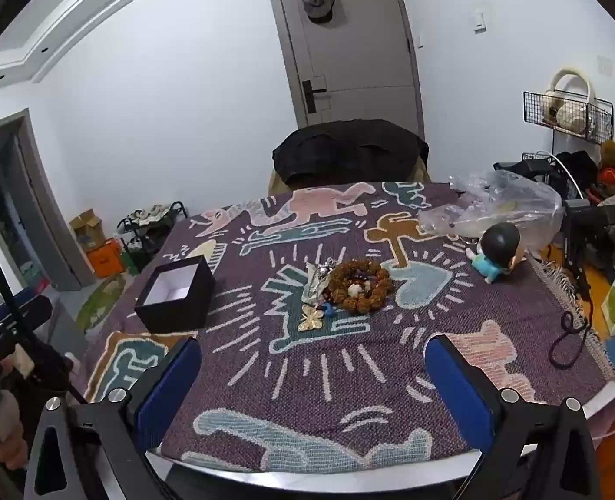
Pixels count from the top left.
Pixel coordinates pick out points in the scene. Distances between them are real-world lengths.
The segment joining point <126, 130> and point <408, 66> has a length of 2.16 m.
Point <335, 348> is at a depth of 0.29 m.
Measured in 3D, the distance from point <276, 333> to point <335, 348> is 0.08 m.
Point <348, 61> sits 1.44 m from the camera.
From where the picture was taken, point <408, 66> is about 1.43 m away.
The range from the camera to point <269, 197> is 0.68 m.
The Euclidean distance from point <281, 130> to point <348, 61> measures 0.68 m.
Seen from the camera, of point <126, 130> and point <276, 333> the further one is point <126, 130>.
